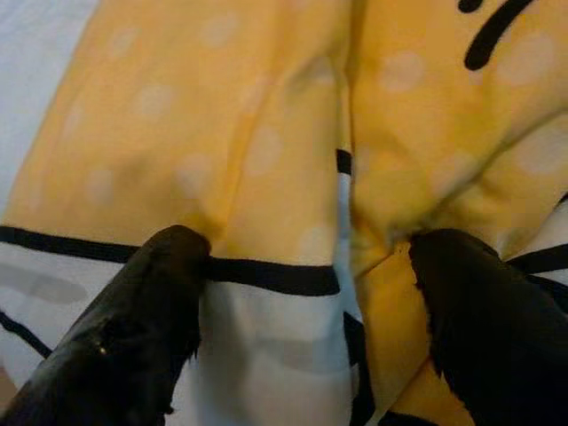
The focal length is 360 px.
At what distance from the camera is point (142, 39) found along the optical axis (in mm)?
107

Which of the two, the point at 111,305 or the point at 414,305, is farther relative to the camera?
the point at 414,305

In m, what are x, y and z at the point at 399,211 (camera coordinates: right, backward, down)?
(0.029, -0.091, 0.001)

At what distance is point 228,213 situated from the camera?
0.096 meters

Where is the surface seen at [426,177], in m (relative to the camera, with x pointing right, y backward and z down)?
(0.035, -0.088, -0.008)

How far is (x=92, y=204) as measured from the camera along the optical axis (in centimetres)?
10.8

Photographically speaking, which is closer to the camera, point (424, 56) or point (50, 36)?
point (424, 56)

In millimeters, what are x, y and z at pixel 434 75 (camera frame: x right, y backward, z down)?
(36, -87, -32)

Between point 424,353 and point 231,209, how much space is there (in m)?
0.063

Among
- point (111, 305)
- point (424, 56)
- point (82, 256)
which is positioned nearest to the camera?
point (111, 305)

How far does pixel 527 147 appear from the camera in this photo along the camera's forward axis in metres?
0.085

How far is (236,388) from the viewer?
9.1cm

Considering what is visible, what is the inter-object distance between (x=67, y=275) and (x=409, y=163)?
109mm

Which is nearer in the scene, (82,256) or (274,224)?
(274,224)

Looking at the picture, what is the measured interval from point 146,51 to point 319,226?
0.073 meters

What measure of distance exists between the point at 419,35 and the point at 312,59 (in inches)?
1.06

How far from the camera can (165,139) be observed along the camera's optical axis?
9.9cm

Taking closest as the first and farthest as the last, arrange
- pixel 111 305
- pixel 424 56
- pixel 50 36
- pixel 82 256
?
1. pixel 111 305
2. pixel 424 56
3. pixel 82 256
4. pixel 50 36

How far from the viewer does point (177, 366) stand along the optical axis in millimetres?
69

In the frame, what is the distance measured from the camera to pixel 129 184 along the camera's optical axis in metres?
0.103

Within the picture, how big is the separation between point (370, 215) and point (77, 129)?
0.093 m

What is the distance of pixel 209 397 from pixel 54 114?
0.104m

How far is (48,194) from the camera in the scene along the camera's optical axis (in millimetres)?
115
